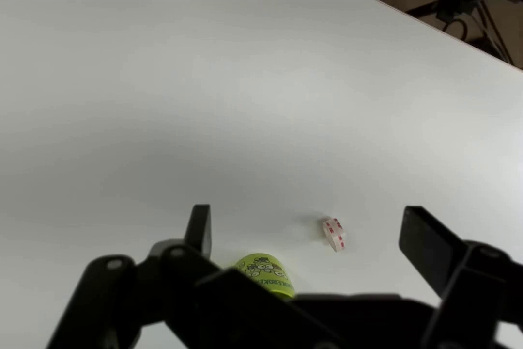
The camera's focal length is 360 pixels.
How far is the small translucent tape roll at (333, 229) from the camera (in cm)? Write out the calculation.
True span ≈ 4.3 cm
Edges: (328, 219), (342, 249)
Span in the image = sqrt((342 - 328)^2 + (249 - 219)^2) = 33 px
Depth = focal length * true span / span in the image = 360 * 4.3 / 33 = 46.9 cm
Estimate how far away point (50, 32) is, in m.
0.406
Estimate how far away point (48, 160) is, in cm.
44.3
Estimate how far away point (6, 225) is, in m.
0.459
